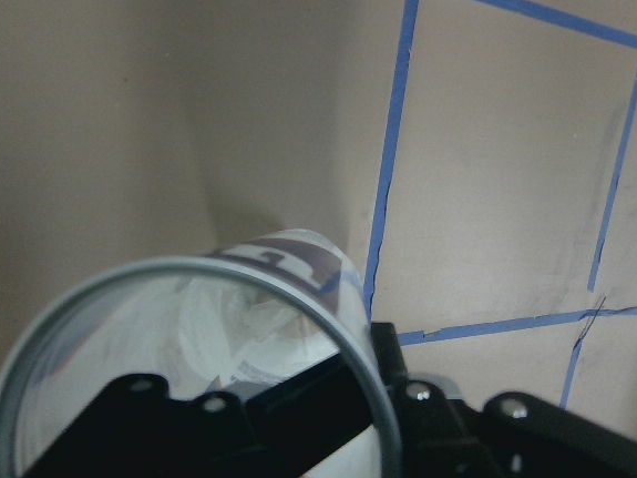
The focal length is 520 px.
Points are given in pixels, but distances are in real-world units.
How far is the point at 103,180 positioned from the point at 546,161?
31.7 centimetres

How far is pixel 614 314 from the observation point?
0.494 m

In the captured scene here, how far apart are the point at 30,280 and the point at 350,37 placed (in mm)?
211

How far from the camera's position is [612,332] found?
50.0 centimetres

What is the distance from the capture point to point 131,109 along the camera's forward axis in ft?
0.824

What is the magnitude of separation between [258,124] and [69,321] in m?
0.158

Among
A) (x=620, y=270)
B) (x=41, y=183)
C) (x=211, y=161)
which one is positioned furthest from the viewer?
(x=620, y=270)

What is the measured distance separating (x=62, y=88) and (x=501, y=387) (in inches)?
15.45

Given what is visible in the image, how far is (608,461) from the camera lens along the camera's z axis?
9.3 cm

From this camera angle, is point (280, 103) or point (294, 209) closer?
point (280, 103)

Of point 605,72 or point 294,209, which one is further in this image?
point 605,72

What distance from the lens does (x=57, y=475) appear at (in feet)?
0.295

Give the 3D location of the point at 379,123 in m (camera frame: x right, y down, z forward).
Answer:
(0.038, -0.071, 0.318)

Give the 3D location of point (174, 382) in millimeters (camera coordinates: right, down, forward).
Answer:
(-50, 49, 181)

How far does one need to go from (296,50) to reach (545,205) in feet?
0.798

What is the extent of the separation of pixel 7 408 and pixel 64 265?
117 millimetres

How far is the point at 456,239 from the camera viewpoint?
1.223 ft

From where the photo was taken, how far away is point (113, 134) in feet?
0.822

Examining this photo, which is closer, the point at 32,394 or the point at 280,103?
the point at 32,394

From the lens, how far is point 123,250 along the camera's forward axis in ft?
0.875

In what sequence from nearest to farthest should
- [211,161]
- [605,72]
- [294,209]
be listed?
[211,161]
[294,209]
[605,72]

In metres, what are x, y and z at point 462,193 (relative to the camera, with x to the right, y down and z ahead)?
(0.102, -0.032, 0.364)

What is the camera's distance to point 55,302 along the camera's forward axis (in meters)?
0.258
